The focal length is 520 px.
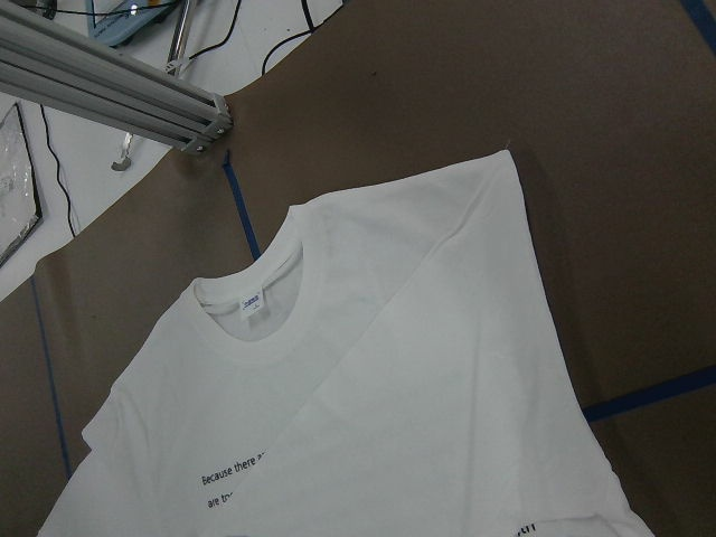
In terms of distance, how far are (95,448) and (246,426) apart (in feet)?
0.833

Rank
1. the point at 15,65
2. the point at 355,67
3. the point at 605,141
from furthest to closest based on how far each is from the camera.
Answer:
the point at 355,67 → the point at 15,65 → the point at 605,141

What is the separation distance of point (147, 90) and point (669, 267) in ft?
1.422

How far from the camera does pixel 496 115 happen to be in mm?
399

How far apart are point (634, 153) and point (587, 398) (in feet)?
0.552

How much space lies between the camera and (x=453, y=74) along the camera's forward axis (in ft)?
1.379

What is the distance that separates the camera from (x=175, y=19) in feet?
2.541

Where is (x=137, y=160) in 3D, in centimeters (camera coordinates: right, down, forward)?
(-34.4, -16.4, 80.0)

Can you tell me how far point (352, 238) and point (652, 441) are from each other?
0.269 metres

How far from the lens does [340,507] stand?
44.4 centimetres

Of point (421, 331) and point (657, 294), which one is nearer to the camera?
point (657, 294)

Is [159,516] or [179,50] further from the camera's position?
[179,50]

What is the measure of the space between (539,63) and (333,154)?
0.189 meters

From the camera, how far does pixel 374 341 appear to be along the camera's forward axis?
439mm

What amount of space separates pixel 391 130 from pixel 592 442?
11.29 inches

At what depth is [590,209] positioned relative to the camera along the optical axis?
35.9 centimetres

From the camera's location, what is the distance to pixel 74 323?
677 mm

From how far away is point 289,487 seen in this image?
1.558 ft

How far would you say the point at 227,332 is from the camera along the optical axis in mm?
530

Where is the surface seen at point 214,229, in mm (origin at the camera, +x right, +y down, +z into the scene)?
(-155, -39, 552)

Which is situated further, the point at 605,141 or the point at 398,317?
the point at 398,317

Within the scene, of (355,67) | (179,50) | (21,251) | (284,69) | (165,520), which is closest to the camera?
(355,67)

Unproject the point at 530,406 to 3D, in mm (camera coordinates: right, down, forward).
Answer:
(120, 98, 362)
